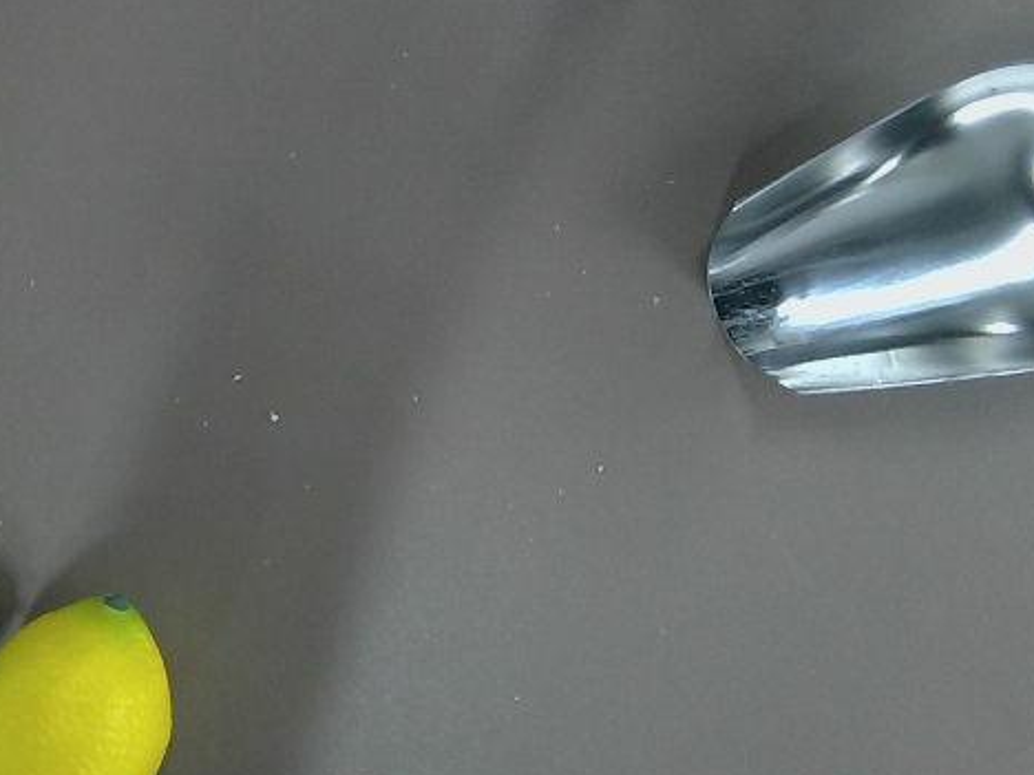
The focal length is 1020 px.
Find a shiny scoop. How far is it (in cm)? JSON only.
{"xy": [940, 241], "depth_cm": 34.2}
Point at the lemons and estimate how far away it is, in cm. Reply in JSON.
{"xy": [47, 716], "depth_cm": 31.5}
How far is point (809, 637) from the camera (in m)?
0.36
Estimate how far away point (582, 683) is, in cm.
36.1
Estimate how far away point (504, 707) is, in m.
0.36
